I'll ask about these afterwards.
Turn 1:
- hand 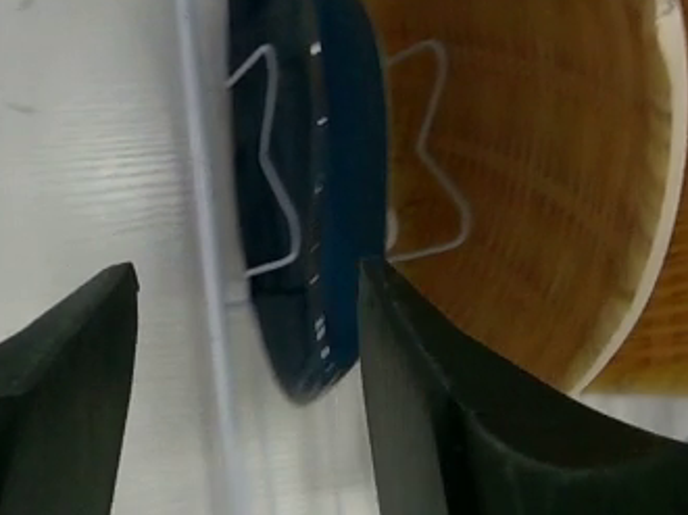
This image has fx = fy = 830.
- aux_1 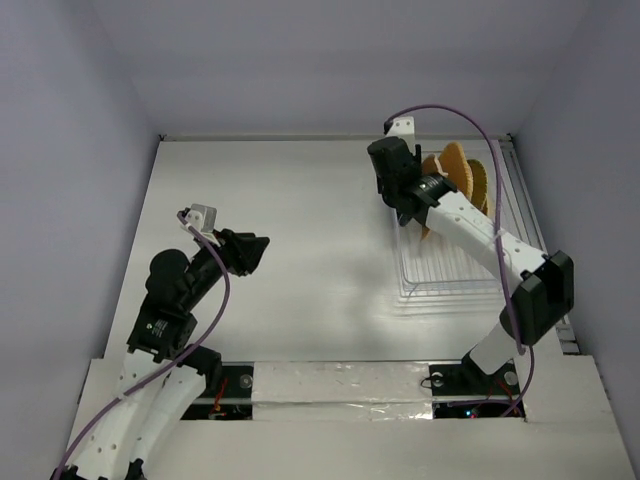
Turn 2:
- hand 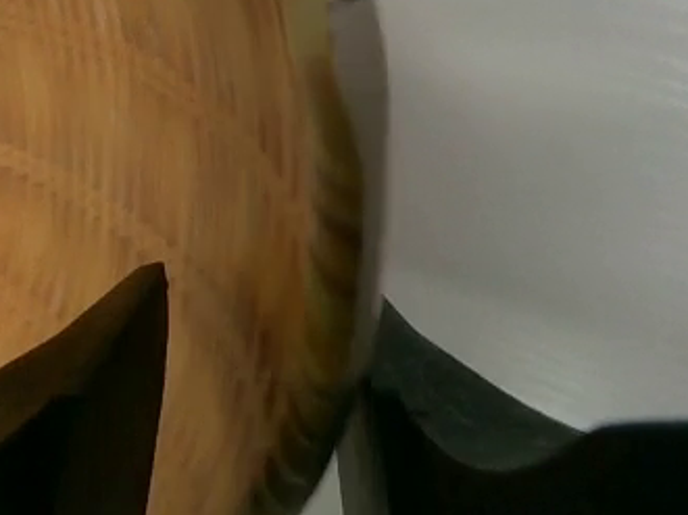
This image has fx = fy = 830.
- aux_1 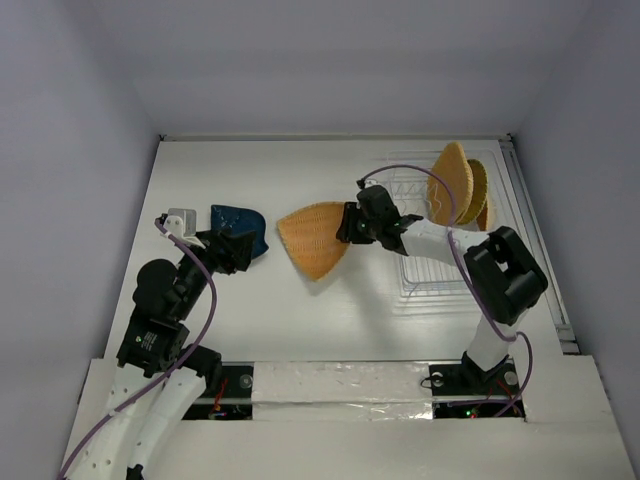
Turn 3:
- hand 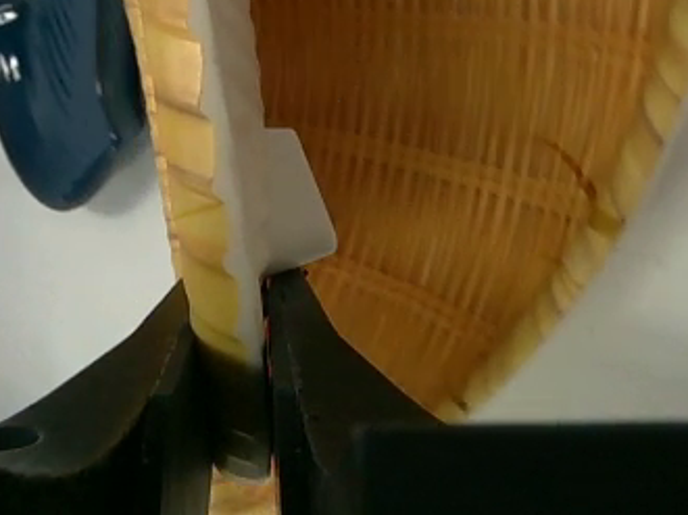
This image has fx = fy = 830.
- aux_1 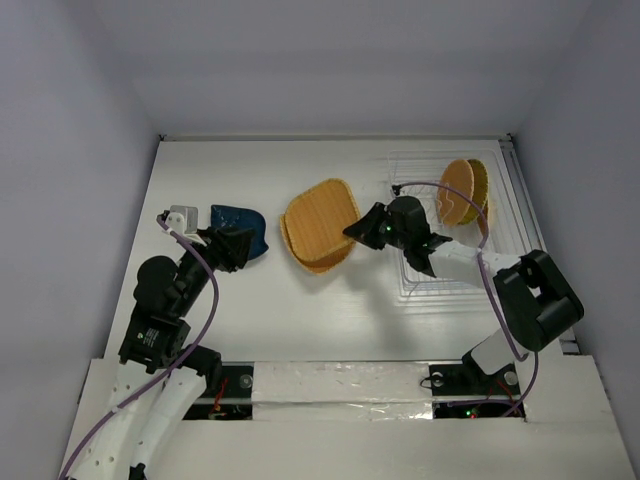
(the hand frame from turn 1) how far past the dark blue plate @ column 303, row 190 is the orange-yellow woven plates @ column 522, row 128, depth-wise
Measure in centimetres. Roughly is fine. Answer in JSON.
{"result_cm": 4}
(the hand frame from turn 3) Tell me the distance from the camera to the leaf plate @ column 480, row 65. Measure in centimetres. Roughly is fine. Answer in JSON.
{"result_cm": 22}
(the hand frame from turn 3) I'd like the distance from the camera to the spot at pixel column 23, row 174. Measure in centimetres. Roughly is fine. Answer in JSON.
{"result_cm": 40}
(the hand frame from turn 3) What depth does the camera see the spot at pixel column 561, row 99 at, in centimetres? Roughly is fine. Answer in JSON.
{"result_cm": 20}
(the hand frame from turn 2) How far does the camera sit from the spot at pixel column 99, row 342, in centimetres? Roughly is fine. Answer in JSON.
{"result_cm": 10}
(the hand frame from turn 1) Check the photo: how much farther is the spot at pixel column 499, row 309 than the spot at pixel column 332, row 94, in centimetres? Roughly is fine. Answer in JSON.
{"result_cm": 6}
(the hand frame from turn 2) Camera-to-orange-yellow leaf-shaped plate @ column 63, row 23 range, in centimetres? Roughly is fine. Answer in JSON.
{"result_cm": 17}
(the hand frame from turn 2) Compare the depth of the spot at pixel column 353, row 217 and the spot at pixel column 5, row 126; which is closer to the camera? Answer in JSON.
{"result": "spot at pixel column 353, row 217"}
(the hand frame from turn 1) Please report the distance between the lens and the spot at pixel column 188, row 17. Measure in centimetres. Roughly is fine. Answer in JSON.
{"result_cm": 38}
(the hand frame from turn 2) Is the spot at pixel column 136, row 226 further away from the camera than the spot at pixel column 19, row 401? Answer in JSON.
{"result": true}
